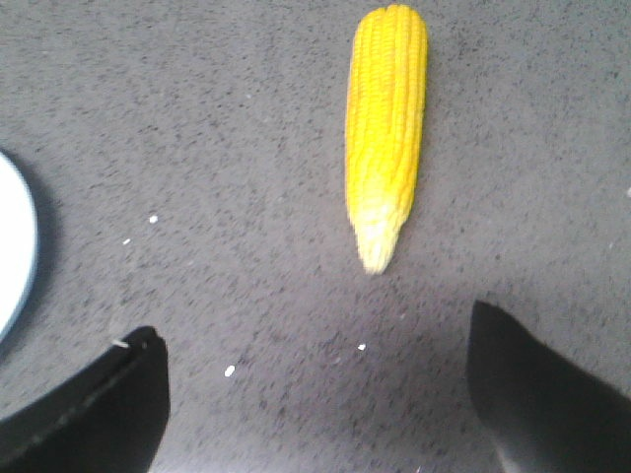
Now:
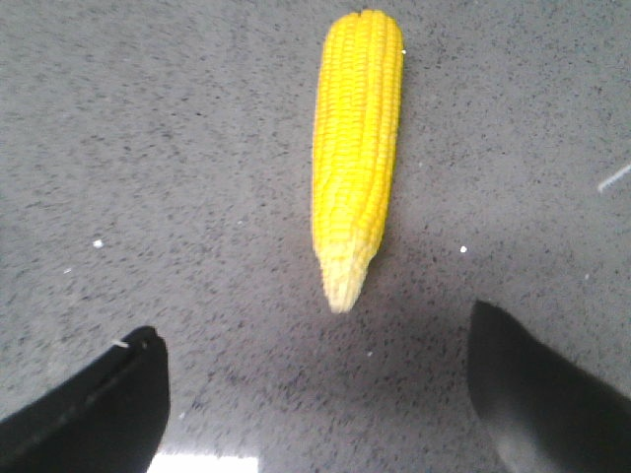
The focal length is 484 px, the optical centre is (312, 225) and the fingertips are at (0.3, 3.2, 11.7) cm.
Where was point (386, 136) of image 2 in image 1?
[413, 113]
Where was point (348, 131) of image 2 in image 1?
[378, 109]
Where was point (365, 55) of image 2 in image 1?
[392, 42]
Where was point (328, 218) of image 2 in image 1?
[362, 186]
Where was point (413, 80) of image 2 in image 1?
[437, 70]
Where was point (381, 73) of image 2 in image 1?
[407, 57]
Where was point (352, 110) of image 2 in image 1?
[381, 91]
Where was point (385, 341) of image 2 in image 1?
[417, 304]
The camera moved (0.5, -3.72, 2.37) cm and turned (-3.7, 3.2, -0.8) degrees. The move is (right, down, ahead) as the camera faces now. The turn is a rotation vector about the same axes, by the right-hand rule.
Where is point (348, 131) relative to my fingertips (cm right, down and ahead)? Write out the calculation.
Match in image 1: (378, 109)
Lens distortion: small
Corrected for the turn = (378, 109) rotated by (3.7, -3.2, 0.8) degrees = (353, 77)
Shift in y = 77 − 131 = -54 px
Pixels from centre = 77 − 225 = -148 px
Depth = (focal length × move down − pixels from centre × move ahead) / shift = (484 × (-3.72) − (-148) × 2.37) / (-54) = (-1800.48 − (-350.76)) / (-54) = -1449.72 / (-54) = 26.8 cm
Right of the camera = (x − centre x) × depth / focal length = (348 − 312) × 26.8 / 484 = 2.0 cm
Down from the camera = (y − centre y) × depth / focal length = (131 − 225) × 26.8 / 484 = -5.2 cm
Offset = (right, down, depth) − fingertips = (2.0, -5.2, 26.8) − (0.3, 3.2, 11.7) = (1.7, -8.4, 15.1) cm
If I closed now, would that point be between the fingertips? no
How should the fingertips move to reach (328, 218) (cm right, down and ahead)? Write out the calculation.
Match in image 1: (362, 186)
Lens distortion: small
Corrected for the turn = (362, 186) rotated by (3.7, -3.2, 0.8) degrees = (336, 155)
Shift in y = 155 − 218 = -63 px
Pixels from centre = 155 − 225 = -70 px
Depth = (focal length × move down − pixels from centre × move ahead) / shift = (484 × (-3.72) − (-70) × 2.37) / (-63) = (-1800.48 − (-165.9)) / (-63) = -1634.58 / (-63) = 25.9 cm
Right of the camera = (x − centre x) × depth / focal length = (328 − 312) × 25.9 / 484 = 0.9 cm
Down from the camera = (y − centre y) × depth / focal length = (218 − 225) × 25.9 / 484 = -0.4 cm
Offset = (right, down, depth) − fingertips = (0.9, -0.4, 25.9) − (0.3, 3.2, 11.7) = (0.6, -3.6, 14.2) cm
If I closed now, would that point be between the fingertips? no
